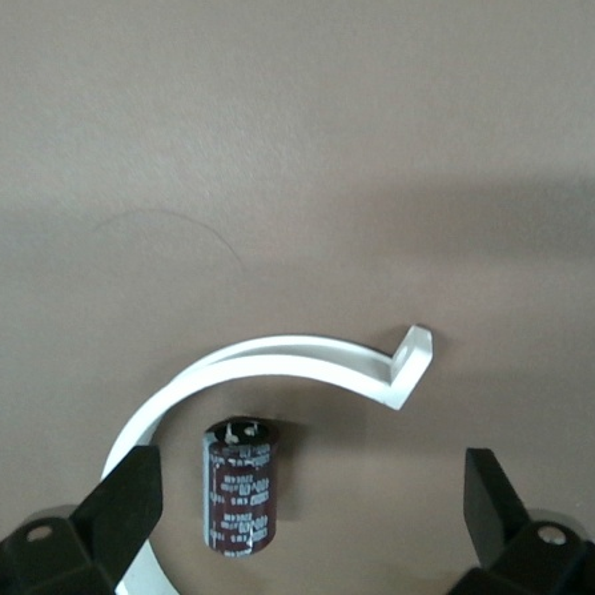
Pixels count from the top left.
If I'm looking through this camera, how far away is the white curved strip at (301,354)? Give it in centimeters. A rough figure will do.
Maybe 19 cm.
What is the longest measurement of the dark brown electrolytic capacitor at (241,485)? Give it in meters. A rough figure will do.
Roughly 0.05 m at its longest.
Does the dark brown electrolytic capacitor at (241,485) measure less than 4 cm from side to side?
Yes.
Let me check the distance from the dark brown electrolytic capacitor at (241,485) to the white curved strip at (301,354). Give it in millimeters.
Roughly 57 mm in a straight line.
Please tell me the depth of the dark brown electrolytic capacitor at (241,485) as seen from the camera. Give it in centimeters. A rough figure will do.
Depth: 20 cm.
